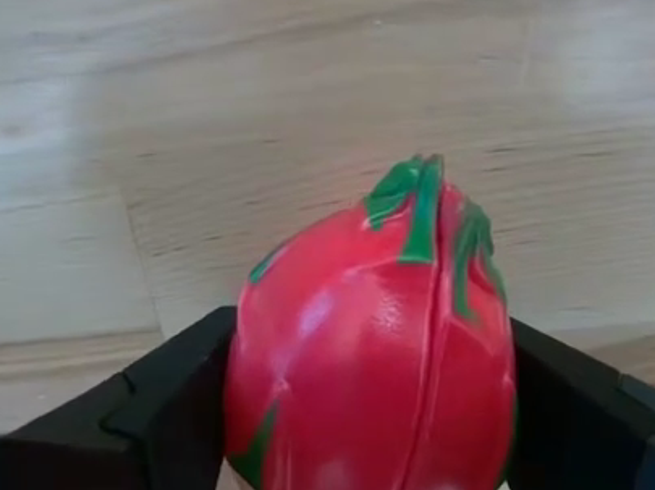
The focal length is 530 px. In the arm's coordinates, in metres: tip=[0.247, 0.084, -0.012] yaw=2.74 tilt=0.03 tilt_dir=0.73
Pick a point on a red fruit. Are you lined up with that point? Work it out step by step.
Red fruit: at (372, 374)
Where the gripper would land: (364, 333)
Gap right in the picture ≈ -0.002 m
Gap up in the picture ≈ 0.015 m, after correcting for the viewing angle (in raw pixels, the point is below the landing spot)
Picture right, in the arm's axes = (cos(yaw), sin(yaw)) = (cos(2.74), sin(2.74)) = (-0.920, 0.391)
Picture up, in the arm's axes = (-sin(yaw), cos(yaw)) = (-0.391, -0.920)
Move = gap right × picture right + gap up × picture up = -0.002 × (-0.920, 0.391) + 0.015 × (-0.391, -0.920) = (-0.004, -0.015) m
New position = tip + move = (0.247, 0.084) + (-0.004, -0.015) = (0.243, 0.069) m
Length of the move = √((-0.004)² + (-0.015)²) = 0.016 m
Lined up (within 0.02 m)? 0.016 < 0.02, so yes
